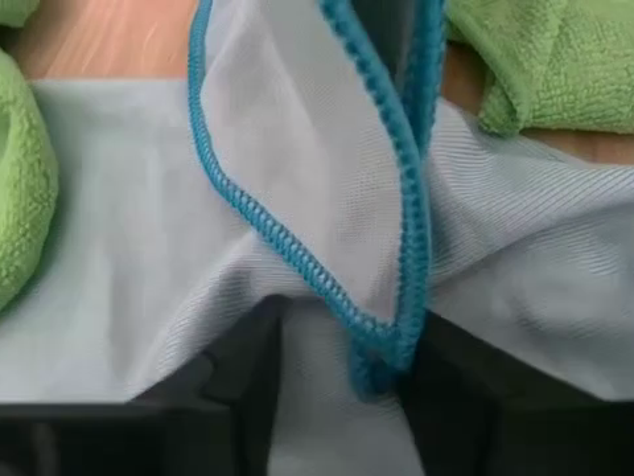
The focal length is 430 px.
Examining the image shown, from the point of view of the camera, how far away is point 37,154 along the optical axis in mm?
123

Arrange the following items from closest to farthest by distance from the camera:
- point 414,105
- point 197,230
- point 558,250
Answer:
point 414,105 → point 558,250 → point 197,230

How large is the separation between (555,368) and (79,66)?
0.183m

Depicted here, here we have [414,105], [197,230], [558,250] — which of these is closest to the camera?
[414,105]

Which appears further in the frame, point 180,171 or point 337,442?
point 180,171

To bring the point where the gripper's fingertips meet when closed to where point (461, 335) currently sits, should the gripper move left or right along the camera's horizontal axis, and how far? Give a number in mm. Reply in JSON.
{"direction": "right", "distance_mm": 22}

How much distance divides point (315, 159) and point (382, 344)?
0.151 feet

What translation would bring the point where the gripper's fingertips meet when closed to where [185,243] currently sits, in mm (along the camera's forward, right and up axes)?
(13, -43, 18)

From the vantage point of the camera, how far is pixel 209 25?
0.151 meters

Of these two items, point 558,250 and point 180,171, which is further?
point 180,171

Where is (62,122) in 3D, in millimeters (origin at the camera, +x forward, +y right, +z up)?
(142, -87, 40)

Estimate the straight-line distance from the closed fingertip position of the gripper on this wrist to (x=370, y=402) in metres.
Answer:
0.022

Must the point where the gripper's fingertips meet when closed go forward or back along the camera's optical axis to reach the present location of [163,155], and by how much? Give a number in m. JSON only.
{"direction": "forward", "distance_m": 0.026}

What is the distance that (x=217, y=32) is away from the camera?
0.146 m

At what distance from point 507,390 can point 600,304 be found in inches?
2.03

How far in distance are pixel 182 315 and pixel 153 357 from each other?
0.013m

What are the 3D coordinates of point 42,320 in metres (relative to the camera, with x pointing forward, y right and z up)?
(0.113, -0.076, -0.023)

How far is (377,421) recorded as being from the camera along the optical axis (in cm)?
9.7

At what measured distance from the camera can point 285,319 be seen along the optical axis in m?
0.104

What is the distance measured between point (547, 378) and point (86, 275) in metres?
0.115

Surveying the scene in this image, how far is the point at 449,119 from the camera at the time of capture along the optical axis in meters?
0.122

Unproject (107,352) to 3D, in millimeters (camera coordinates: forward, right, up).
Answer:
(109, -55, -30)

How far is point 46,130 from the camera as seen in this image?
0.133 m

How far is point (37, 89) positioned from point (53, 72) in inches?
0.61

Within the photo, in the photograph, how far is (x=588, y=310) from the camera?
98mm

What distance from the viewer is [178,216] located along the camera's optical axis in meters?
0.127

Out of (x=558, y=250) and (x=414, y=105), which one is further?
(x=558, y=250)
